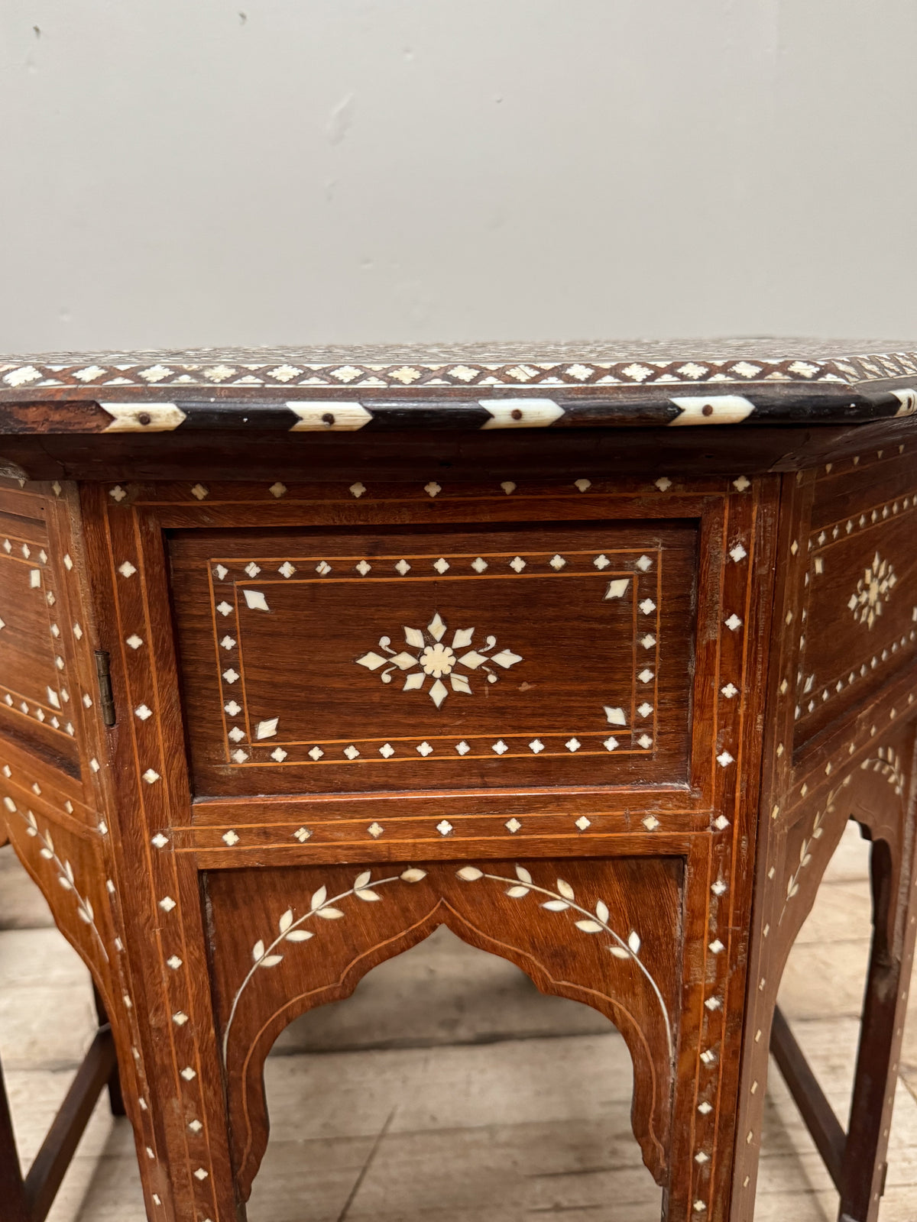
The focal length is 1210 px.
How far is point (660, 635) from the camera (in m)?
0.39
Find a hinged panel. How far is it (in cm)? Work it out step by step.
Pixel: (437, 657)
Opposite edges: (180, 661), (690, 651)
Apparent size = sqrt((690 - 180)**2 + (661 - 651)**2) = 510 px
Physical size ~ 16.5 cm
Distance = focal length * physical size / apparent size = 1210 * 16.5 / 510 = 39.1 cm
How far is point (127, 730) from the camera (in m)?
0.39
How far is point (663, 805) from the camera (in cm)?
40.4
